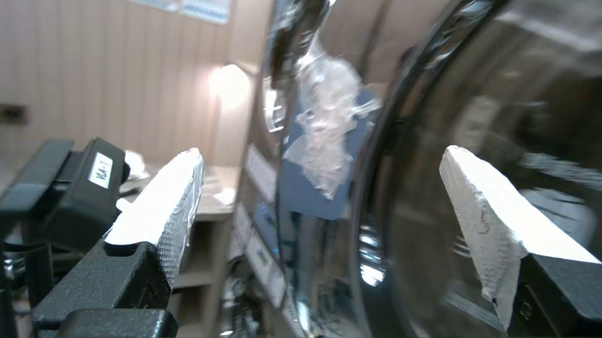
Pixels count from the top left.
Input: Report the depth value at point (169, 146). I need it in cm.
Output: 161.7 centimetres
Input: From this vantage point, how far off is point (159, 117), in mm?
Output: 1557 millimetres
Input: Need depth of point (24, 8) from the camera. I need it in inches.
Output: 47.5 inches
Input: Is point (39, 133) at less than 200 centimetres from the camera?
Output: yep
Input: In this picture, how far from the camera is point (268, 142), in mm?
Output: 995 millimetres
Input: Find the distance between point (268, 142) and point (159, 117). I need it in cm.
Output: 82.8 centimetres
